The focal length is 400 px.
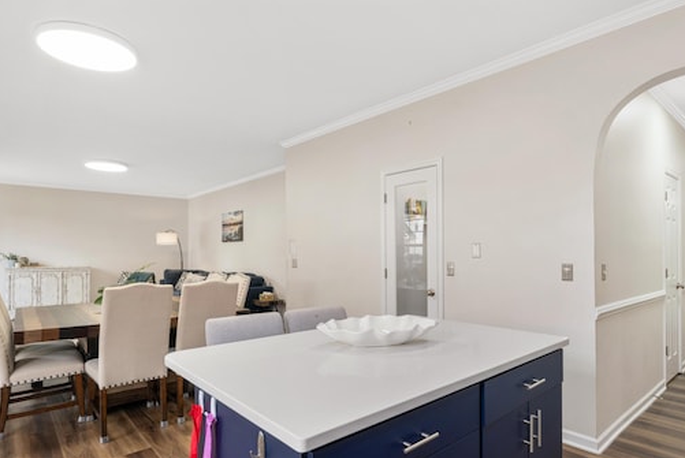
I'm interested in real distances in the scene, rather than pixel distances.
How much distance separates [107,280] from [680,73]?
9.22m

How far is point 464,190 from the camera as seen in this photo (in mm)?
3078

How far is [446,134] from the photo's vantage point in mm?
3219

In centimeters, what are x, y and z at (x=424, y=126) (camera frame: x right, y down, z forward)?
(68, -84, 339)

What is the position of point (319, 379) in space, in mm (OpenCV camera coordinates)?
(-71, 462, 1202)

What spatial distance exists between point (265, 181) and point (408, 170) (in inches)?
150

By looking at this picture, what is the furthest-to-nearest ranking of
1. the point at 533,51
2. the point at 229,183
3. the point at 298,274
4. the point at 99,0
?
the point at 229,183 → the point at 298,274 → the point at 533,51 → the point at 99,0

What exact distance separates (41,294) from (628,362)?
882 cm

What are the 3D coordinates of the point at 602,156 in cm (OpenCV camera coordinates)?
(165, -45, 257)

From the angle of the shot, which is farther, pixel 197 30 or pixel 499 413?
pixel 197 30

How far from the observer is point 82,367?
295 cm

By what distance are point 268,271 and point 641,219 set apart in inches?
203

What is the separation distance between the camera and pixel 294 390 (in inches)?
43.5

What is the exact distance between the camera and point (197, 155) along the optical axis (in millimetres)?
5603

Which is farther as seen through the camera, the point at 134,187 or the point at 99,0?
the point at 134,187

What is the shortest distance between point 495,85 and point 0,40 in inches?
127

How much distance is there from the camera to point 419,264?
342 cm

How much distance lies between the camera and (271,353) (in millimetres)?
1531

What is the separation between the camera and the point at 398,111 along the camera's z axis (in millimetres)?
3626

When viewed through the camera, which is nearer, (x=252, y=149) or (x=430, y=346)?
(x=430, y=346)

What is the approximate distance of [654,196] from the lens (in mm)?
3451

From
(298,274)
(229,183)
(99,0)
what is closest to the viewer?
(99,0)

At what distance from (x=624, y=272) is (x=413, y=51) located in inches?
83.9
